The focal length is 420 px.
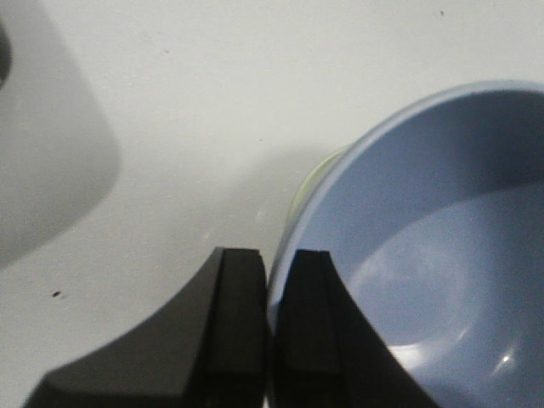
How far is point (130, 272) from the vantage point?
0.953 ft

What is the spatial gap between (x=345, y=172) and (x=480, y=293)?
3.19 inches

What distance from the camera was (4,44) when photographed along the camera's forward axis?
0.29 m

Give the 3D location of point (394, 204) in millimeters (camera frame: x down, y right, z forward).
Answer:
(7, 45, 153)

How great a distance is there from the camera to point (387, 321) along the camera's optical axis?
16.0cm

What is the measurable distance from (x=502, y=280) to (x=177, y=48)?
27.0 cm

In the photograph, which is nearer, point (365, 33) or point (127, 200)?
point (127, 200)

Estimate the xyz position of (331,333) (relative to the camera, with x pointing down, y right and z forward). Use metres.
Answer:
(0.029, 0.012, 0.082)

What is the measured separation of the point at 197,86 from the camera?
32.2cm

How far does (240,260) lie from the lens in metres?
0.11

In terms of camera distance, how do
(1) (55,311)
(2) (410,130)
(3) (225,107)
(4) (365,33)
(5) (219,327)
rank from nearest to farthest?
(5) (219,327), (2) (410,130), (1) (55,311), (3) (225,107), (4) (365,33)

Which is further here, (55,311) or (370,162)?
(55,311)

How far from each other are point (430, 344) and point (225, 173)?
195 millimetres

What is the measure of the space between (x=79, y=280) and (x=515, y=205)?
260 millimetres

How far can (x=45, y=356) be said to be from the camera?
10.67 inches

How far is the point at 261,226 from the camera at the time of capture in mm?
315

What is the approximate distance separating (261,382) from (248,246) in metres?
0.24

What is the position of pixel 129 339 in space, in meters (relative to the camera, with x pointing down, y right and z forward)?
(0.027, -0.025, 0.074)

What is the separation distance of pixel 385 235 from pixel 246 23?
244 millimetres

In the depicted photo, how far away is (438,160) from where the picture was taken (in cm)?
14.4

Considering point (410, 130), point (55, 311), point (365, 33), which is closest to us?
point (410, 130)

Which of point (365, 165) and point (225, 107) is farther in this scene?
point (225, 107)

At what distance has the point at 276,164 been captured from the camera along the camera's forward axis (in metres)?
0.33
